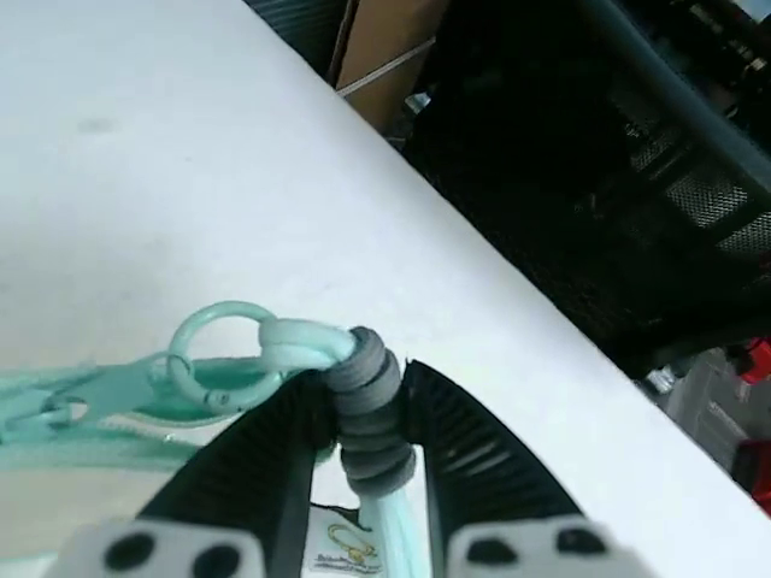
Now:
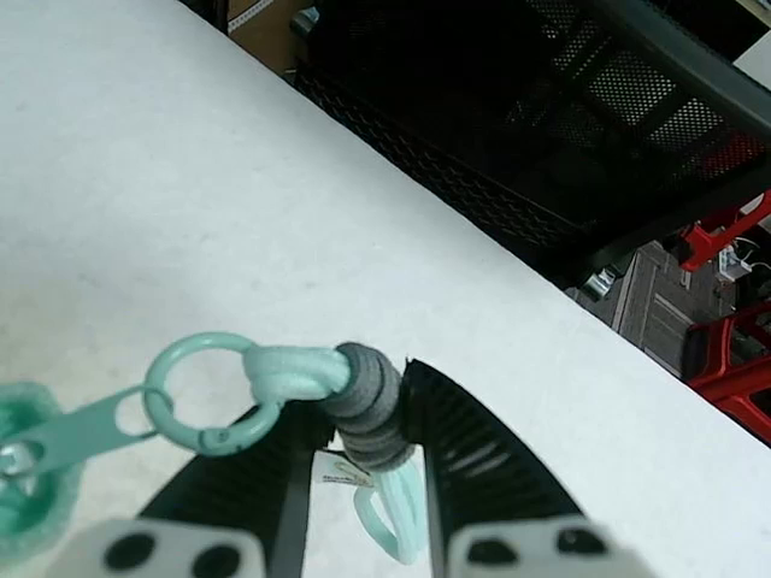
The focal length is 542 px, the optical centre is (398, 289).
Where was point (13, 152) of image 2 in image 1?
[186, 191]
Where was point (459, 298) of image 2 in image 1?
[534, 370]
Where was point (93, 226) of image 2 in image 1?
[239, 261]
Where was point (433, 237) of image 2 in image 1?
[515, 311]
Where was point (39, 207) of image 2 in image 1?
[200, 239]
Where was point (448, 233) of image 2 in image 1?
[530, 309]
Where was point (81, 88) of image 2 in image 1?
[243, 145]
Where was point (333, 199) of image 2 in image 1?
[432, 264]
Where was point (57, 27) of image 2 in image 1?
[229, 92]
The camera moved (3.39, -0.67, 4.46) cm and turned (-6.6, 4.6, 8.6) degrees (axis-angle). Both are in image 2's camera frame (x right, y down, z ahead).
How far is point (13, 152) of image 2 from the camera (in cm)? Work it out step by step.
In image 1: (186, 191)
Lens distortion: small
With the camera's turn undone = (186, 191) rotated by (6.6, -4.6, -8.6) degrees = (110, 159)
Disparity in x = 110 - 13 = 97 px
Pixels from centre = 110 - 398 = -288 px
Depth = (focal length * move right - pixels from centre * move ahead) / disparity = (542 * 3.39 - (-288) * 4.46) / 97 = (1837.38 - (-1284.48)) / 97 = 3121.86 / 97 = 32.2 cm
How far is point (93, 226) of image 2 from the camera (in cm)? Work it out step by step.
In image 1: (239, 261)
Lens distortion: small
With the camera's turn undone = (239, 261) rotated by (6.6, -4.6, -8.6) degrees = (181, 225)
Disparity in x = 181 - 93 = 88 px
Pixels from centre = 181 - 398 = -217 px
Depth = (focal length * move right - pixels from centre * move ahead) / disparity = (542 * 3.39 - (-217) * 4.46) / 88 = (1837.38 - (-967.82)) / 88 = 2805.2 / 88 = 31.9 cm
